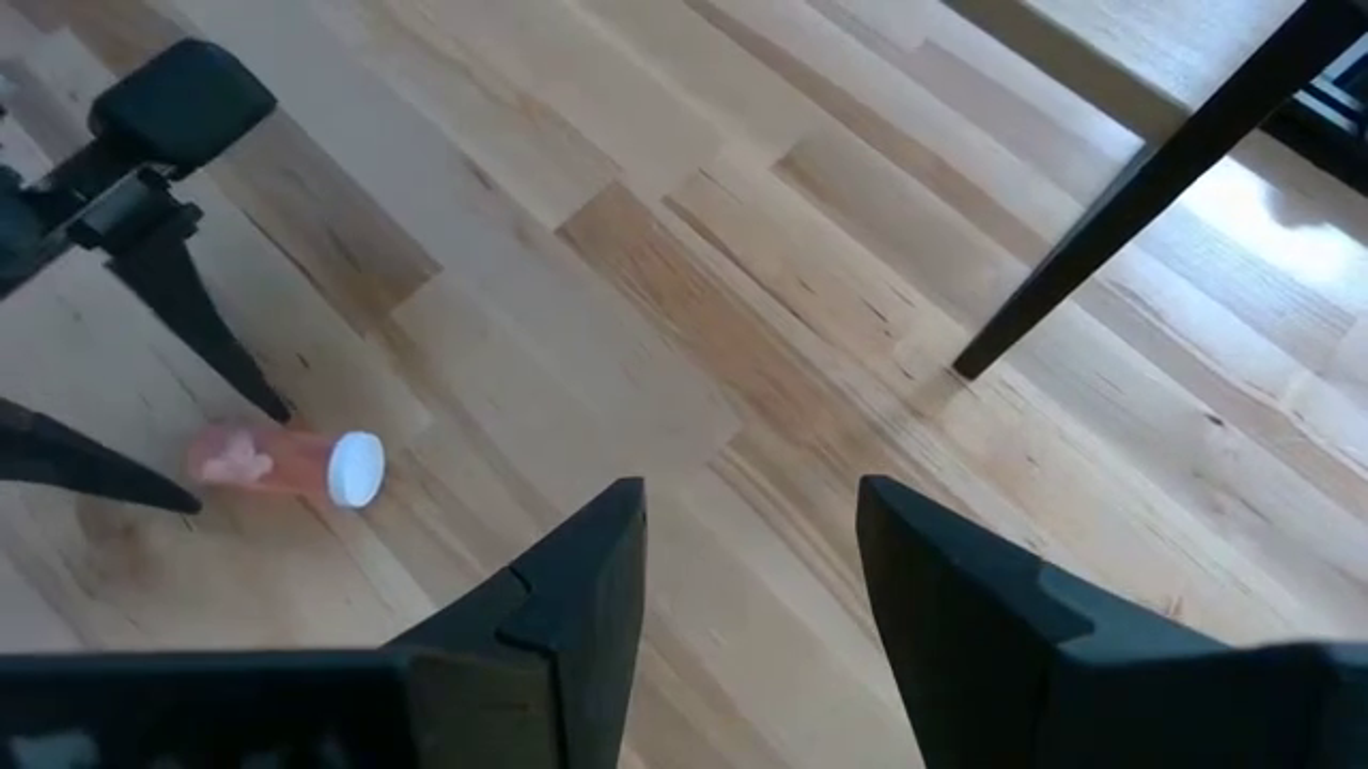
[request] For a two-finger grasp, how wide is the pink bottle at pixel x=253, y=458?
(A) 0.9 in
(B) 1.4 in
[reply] (A) 0.9 in
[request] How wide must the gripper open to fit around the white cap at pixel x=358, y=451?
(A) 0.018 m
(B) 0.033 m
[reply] (A) 0.018 m
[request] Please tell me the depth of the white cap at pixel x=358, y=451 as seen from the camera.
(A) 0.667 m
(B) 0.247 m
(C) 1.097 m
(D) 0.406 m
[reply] (B) 0.247 m
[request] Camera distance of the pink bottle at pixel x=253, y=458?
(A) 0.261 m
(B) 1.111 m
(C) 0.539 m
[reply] (A) 0.261 m
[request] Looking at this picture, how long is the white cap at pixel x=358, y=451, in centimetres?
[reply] 2.7 cm.
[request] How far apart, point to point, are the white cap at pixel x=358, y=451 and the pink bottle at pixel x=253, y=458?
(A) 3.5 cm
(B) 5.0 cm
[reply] (B) 5.0 cm
